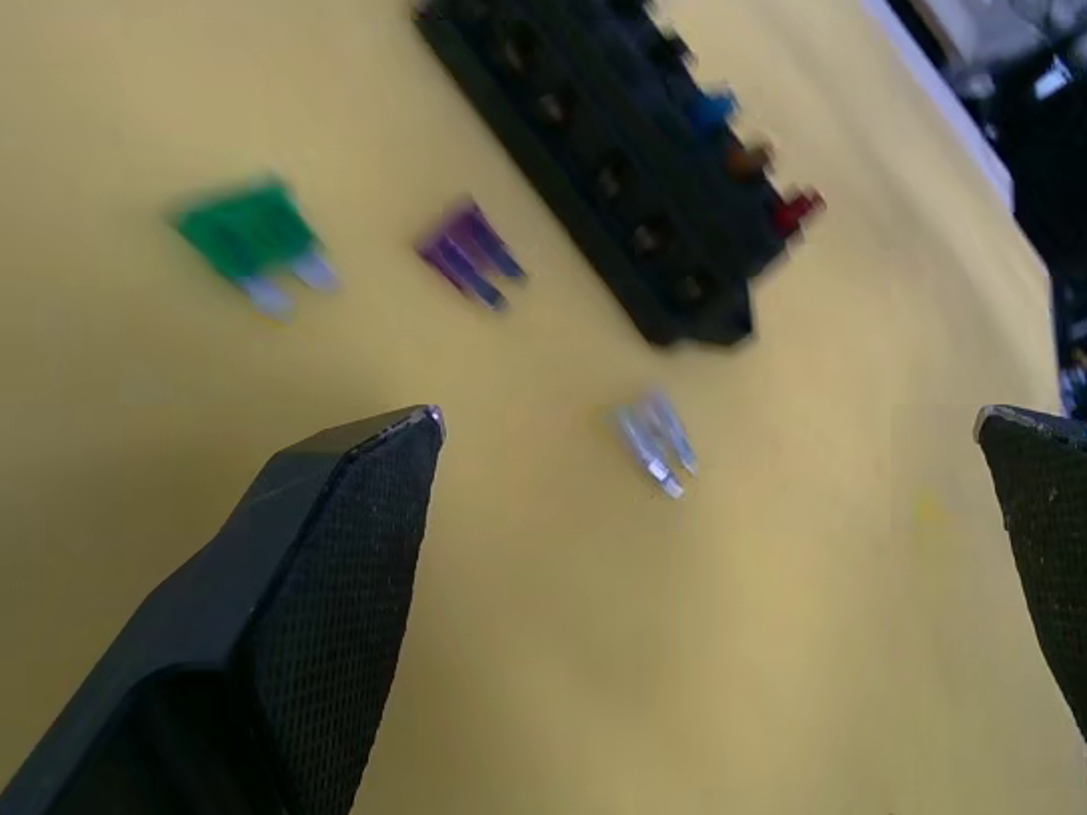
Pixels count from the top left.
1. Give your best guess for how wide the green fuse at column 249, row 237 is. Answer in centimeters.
1.6 centimeters
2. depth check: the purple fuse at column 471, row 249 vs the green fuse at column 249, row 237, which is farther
the purple fuse
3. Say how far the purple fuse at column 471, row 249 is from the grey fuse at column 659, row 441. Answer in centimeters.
5.4 centimeters
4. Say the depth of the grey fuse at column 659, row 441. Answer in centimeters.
16.3 centimeters
